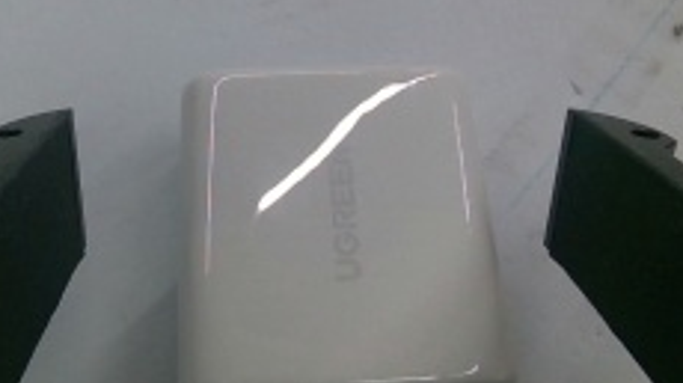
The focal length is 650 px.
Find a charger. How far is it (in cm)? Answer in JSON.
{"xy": [340, 283], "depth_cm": 8.8}
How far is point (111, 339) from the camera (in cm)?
11.1
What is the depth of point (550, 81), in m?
0.13
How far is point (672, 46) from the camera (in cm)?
13.9
